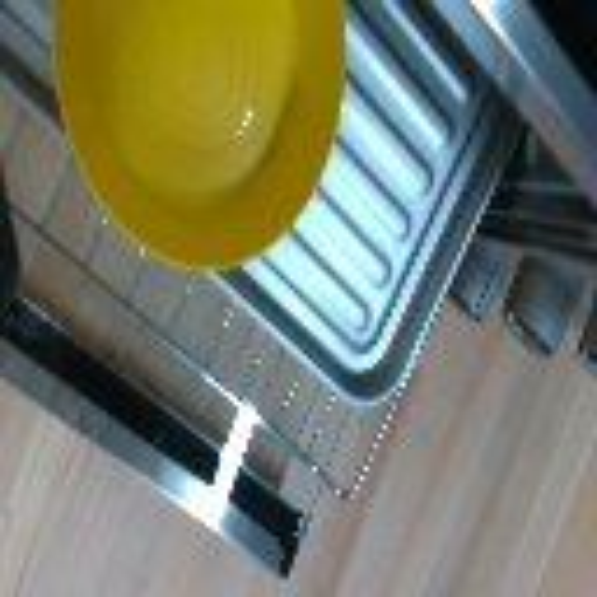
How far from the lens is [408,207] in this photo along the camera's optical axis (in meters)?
0.307

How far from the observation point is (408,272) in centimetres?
31.1

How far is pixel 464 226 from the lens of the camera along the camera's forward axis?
306 millimetres

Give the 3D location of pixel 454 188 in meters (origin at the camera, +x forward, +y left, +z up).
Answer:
(0.308, -0.083, 0.043)

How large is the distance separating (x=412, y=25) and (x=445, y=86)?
2.9cm

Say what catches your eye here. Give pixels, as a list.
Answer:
- dish [198,118]

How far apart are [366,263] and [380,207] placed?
0.023m

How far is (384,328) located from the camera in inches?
12.27

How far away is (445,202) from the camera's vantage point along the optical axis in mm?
309

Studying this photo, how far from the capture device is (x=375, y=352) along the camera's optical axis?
0.312 m

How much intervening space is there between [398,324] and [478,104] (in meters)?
0.096

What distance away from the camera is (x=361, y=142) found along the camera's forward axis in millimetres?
299

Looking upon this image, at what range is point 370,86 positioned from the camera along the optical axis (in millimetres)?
295

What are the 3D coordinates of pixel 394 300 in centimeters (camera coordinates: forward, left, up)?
(31.1, -5.1, -0.2)

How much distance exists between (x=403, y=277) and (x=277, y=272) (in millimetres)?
69
